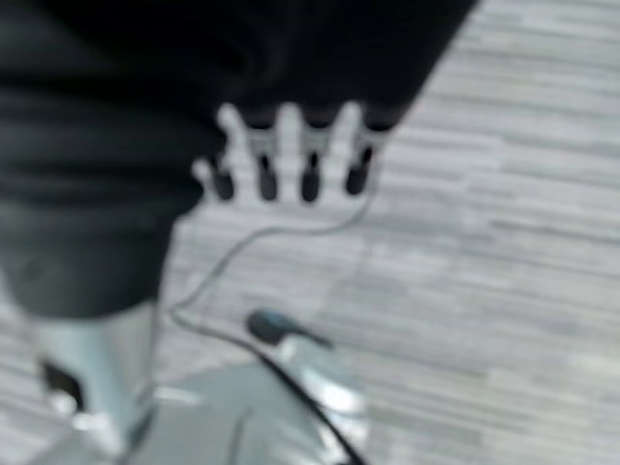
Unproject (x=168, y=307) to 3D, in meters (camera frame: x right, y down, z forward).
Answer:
(-0.223, 0.105, 0.531)

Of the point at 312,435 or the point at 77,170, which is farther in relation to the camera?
the point at 312,435

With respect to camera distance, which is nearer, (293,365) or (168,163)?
(168,163)

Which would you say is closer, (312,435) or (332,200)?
(312,435)

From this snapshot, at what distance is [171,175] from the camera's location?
0.058 m

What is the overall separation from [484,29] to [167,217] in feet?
2.379

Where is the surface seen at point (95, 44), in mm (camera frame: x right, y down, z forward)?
(-27, -27, 41)

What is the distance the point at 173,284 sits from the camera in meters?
0.537

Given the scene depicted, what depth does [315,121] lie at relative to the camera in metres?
0.107

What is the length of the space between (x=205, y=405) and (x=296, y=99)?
0.190 meters

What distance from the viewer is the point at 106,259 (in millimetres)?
66

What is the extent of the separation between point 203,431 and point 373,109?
0.188 metres

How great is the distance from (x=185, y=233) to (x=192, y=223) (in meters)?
0.023

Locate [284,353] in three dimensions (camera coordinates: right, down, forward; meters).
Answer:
(-0.017, 0.158, 0.453)

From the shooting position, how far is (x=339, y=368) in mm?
408

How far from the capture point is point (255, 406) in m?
0.208

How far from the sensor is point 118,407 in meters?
0.128

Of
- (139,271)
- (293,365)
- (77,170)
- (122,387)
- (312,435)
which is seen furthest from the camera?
(293,365)

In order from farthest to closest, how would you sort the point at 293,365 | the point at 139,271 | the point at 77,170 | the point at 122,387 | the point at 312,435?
the point at 293,365 → the point at 312,435 → the point at 122,387 → the point at 139,271 → the point at 77,170

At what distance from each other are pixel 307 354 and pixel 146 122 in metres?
0.422

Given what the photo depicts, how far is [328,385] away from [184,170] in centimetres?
36.0

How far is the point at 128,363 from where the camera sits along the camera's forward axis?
0.119m

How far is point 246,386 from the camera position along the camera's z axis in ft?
0.715
